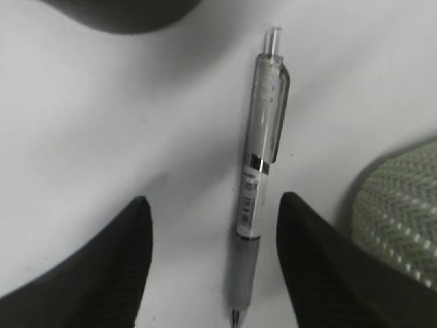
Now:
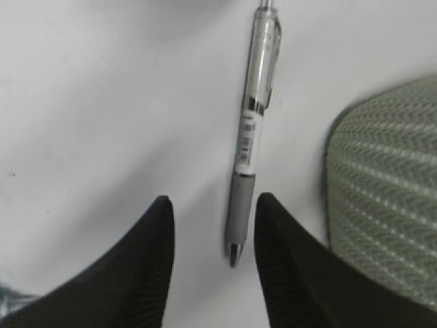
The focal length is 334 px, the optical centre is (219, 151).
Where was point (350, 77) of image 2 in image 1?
[381, 123]
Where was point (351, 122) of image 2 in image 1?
[376, 182]
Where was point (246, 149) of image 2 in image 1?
[248, 210]
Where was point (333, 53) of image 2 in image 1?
[358, 97]
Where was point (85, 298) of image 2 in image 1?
on the gripper
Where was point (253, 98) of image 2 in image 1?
[255, 155]
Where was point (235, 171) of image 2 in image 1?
[235, 231]
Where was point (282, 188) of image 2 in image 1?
hidden
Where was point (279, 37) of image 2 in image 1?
[287, 84]
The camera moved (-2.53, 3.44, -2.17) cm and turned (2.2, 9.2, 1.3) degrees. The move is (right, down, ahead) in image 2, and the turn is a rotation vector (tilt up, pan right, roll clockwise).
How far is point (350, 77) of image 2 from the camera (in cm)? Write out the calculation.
Same point in image 1: (381, 123)
Lens distortion: small
Corrected for the turn = (381, 123) rotated by (-2.2, -9.2, -1.3) degrees = (318, 134)
Shift in y = 134 - 77 = 57 px
Pixels from centre = 134 - 151 = -17 px
Depth = (focal length * move down - pixels from centre * move ahead) / shift = (334 * 3.44 - (-17) * (-2.17)) / 57 = (1148.96 - 36.89) / 57 = 1112.07 / 57 = 19.5 cm
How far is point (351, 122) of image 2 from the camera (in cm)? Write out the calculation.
Same point in image 1: (376, 182)
Lens distortion: small
Corrected for the turn = (376, 182) rotated by (-2.2, -9.2, -1.3) degrees = (316, 190)
Shift in y = 190 - 122 = 68 px
Pixels from centre = 190 - 151 = 39 px
Depth = (focal length * move down - pixels from centre * move ahead) / shift = (334 * 3.44 - 39 * (-2.17)) / 68 = (1148.96 - (-84.63)) / 68 = 1233.59 / 68 = 18.1 cm
